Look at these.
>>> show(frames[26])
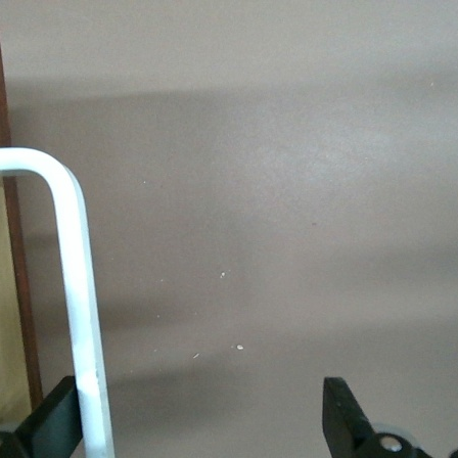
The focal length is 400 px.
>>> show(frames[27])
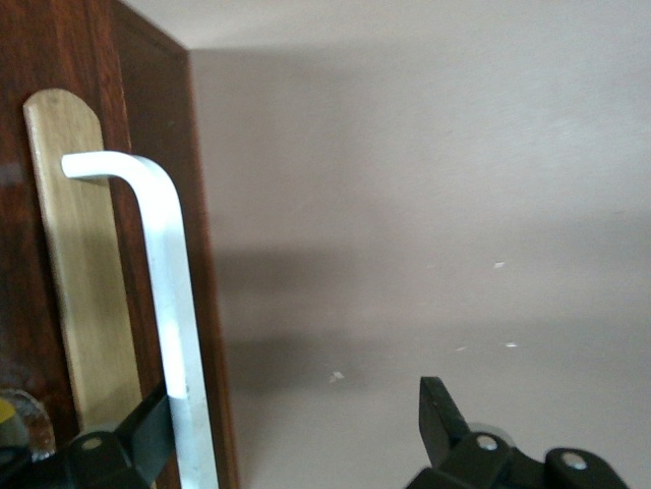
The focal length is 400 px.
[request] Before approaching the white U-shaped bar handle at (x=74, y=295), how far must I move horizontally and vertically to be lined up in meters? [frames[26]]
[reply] left: 0.042 and up: 0.049
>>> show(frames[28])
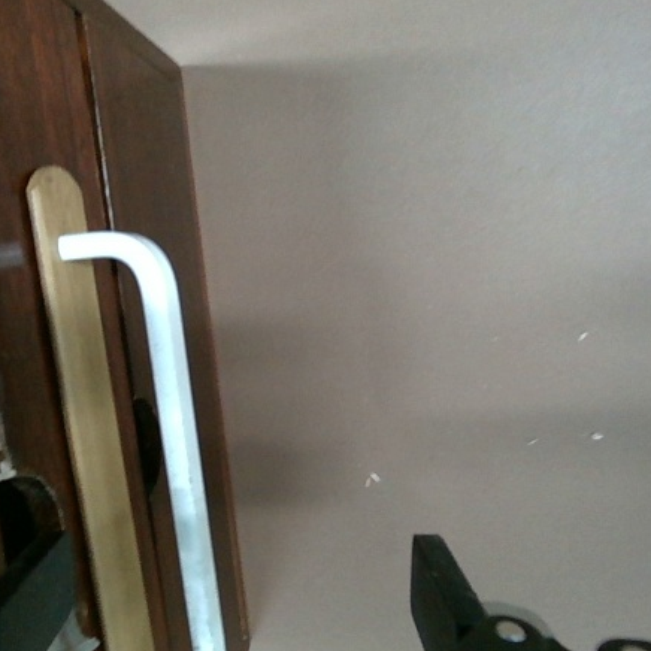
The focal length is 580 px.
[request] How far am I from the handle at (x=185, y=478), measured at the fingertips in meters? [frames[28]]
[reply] 0.032
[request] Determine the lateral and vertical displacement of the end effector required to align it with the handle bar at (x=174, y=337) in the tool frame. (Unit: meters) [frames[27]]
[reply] left: 0.040 and up: 0.037
